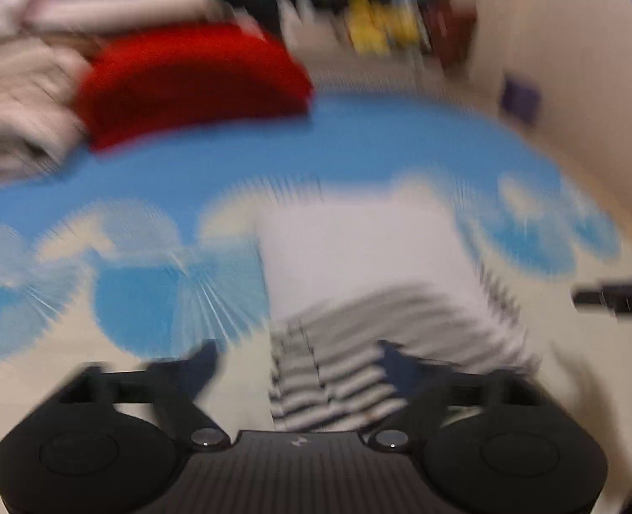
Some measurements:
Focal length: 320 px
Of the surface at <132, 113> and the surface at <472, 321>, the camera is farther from the surface at <132, 113>.
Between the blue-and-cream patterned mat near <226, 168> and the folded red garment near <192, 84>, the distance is 0.247 m.
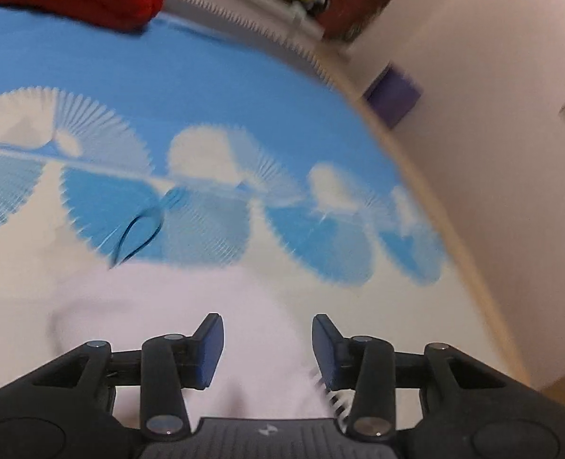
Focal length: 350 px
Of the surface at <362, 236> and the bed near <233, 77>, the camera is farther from the bed near <233, 77>.
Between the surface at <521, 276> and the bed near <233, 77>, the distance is 1.117 m.
